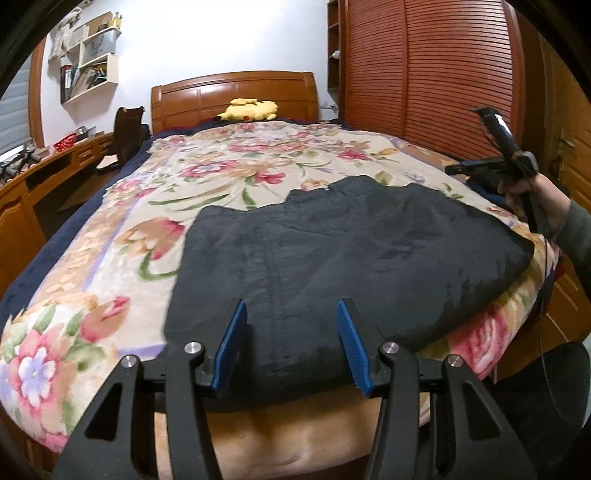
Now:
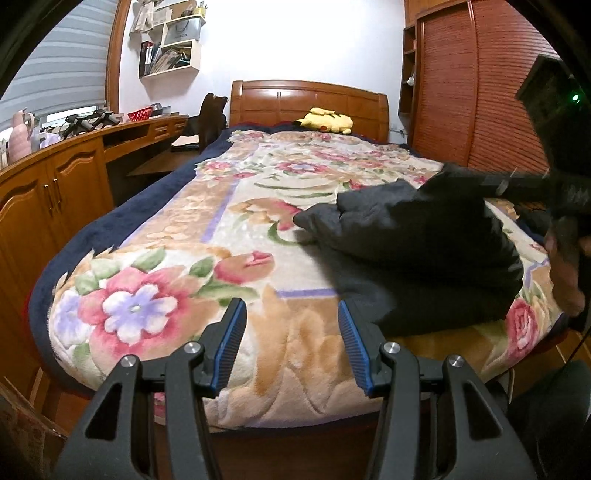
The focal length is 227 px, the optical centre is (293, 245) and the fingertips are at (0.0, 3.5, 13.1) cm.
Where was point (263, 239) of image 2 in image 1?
[132, 277]
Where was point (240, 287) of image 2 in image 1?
[94, 347]
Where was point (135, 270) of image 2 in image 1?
[35, 333]
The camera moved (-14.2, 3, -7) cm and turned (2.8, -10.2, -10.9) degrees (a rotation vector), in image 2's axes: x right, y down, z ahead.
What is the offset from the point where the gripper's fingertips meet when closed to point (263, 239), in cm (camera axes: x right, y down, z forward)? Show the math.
Match in image 1: (132, 277)
Lens distortion: too large to triangulate
Depth ≈ 37.4 cm
Right of the camera = (x - centre x) * depth / focal length = (263 - 293) * 37.4 / 227 = -4.9 cm
Down from the camera = (y - centre y) * depth / focal length = (239 - 245) * 37.4 / 227 = -1.0 cm
From the fingertips = (right, down, depth) - fingertips = (-4.9, -1.0, 37.4) - (0.0, 3.5, 13.1) = (-4.9, -4.5, 24.3) cm
Between the fingers? no
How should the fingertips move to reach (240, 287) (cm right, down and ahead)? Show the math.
Match in image 1: (94, 347)
Lens distortion: too large to triangulate
Depth ≈ 25.7 cm
Right of the camera ≈ -6.2 cm
Down from the camera ≈ 5.0 cm
From the fingertips = (right, down, depth) - fingertips = (-6.2, 5.0, 25.7) - (0.0, 3.5, 13.1) = (-6.2, 1.5, 12.6) cm
Between the fingers? no
